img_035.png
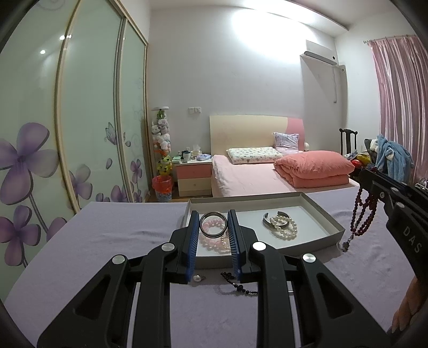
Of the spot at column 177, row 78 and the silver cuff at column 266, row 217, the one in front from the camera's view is the silver cuff at column 266, row 217.
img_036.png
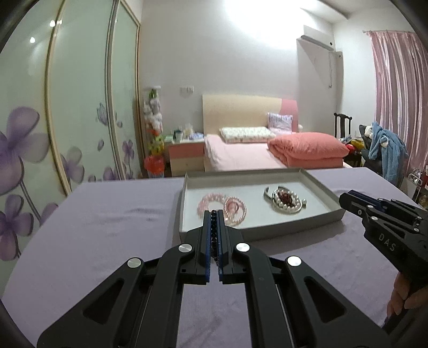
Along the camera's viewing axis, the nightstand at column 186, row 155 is 1998 mm out.
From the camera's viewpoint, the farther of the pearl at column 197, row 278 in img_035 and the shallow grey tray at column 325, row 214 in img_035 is the shallow grey tray.
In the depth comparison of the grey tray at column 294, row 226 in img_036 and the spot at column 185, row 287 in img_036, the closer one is the spot at column 185, row 287 in img_036.
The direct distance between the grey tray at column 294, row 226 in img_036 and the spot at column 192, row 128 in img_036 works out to 2041 mm.
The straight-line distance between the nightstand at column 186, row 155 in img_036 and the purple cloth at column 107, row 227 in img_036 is 1775 mm.
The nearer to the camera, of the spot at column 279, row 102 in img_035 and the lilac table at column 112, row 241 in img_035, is the lilac table at column 112, row 241 in img_035.
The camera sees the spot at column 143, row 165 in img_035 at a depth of 2001 mm.
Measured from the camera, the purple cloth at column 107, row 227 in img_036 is 259 mm away.
